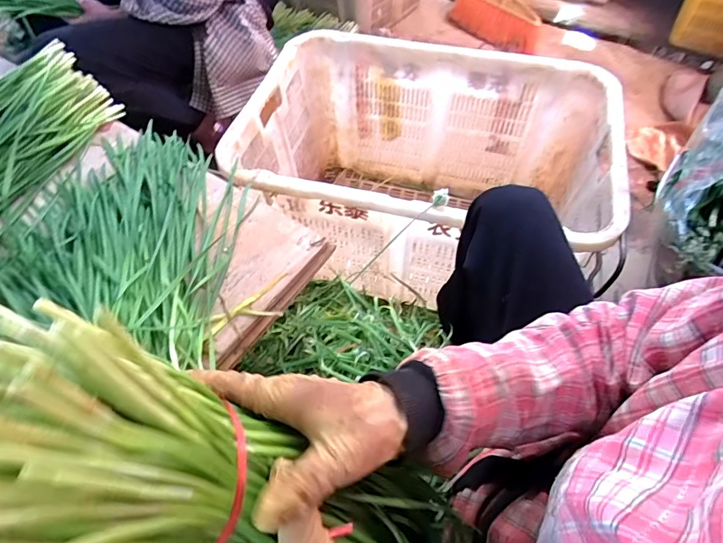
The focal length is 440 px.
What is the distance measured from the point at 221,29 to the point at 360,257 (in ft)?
1.842

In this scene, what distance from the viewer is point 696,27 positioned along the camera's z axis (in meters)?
1.340

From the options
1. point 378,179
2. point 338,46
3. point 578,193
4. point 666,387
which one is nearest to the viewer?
point 666,387

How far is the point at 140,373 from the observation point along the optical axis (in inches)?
7.50

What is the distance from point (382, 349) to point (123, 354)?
415 millimetres

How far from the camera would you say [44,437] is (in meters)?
0.154

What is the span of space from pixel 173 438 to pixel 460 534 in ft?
0.869

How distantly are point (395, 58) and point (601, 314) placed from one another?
0.749 metres

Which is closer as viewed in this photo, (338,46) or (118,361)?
(118,361)

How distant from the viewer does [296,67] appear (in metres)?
0.922

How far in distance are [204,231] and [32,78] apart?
36.8 cm

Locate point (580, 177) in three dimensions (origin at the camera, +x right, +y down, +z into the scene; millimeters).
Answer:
(432, -186, 869)

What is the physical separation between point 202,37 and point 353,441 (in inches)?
36.57

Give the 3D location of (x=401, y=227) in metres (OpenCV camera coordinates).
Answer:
(0.065, -0.071, 0.710)

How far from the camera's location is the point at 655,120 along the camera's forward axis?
133.5cm

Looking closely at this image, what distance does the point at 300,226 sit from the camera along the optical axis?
2.023 ft

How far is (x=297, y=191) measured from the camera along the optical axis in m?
0.700

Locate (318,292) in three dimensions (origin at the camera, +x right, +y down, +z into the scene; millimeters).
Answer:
(-85, 42, 882)

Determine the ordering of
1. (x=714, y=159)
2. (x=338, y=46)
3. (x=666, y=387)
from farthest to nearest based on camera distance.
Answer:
(x=338, y=46)
(x=714, y=159)
(x=666, y=387)

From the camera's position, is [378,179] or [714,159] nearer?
[714,159]

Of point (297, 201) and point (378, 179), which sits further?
point (378, 179)

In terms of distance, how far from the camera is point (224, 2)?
0.893m

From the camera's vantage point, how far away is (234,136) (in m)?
0.769
